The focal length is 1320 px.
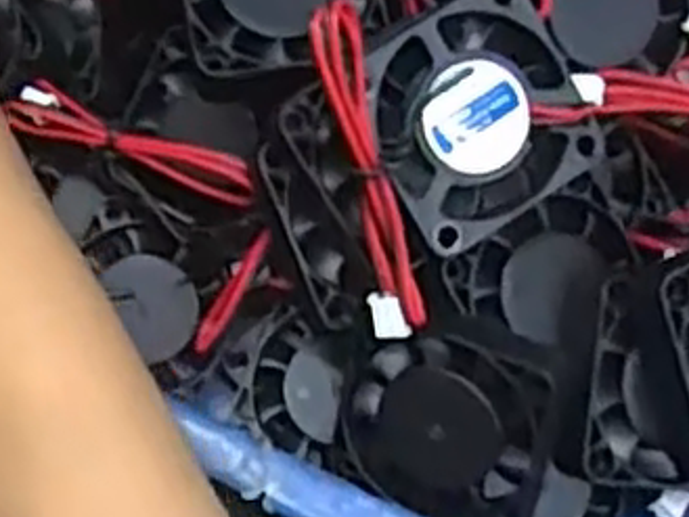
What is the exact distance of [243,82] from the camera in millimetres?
259

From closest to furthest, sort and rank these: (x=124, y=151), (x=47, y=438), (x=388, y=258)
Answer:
(x=47, y=438), (x=388, y=258), (x=124, y=151)

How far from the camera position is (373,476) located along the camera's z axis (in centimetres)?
26.0

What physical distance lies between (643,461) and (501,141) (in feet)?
0.23

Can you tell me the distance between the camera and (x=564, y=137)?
248 mm

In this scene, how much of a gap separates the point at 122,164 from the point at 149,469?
91 mm

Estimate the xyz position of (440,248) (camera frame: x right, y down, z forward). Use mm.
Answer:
(18, -2, 244)

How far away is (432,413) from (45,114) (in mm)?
106

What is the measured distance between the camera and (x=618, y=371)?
0.842 ft

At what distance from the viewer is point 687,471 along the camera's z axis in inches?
10.29

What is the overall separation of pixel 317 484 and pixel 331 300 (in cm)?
3.6

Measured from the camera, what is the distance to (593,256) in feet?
0.87

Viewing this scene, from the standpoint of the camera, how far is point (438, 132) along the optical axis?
0.24 metres

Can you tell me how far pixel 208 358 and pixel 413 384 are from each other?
6.1 centimetres

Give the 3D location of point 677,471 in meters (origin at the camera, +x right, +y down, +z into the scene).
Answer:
(0.065, 0.042, 0.262)

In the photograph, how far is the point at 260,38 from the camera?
26.2 cm

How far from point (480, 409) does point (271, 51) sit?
0.08 metres

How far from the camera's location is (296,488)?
0.25 meters

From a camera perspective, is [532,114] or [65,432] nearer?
[65,432]

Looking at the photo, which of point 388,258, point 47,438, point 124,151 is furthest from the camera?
point 124,151

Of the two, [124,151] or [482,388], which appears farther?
[124,151]

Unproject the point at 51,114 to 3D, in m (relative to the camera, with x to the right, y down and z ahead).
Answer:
(-0.063, -0.031, 0.281)
